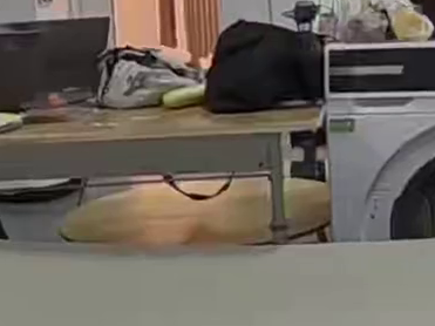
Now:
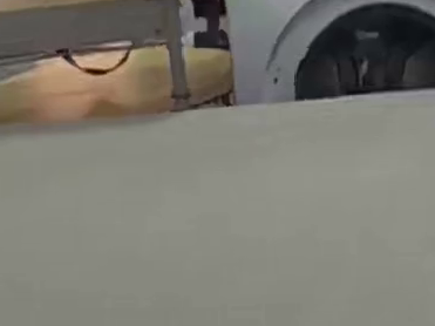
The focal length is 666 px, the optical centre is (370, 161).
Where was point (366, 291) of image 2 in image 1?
out of view
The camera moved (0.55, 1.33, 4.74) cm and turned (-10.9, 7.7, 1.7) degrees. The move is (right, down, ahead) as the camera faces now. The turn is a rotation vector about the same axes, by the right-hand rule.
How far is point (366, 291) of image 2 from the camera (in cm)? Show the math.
Match in image 1: out of view, so can't triangulate
Depth by eye ≈ 46.3 cm
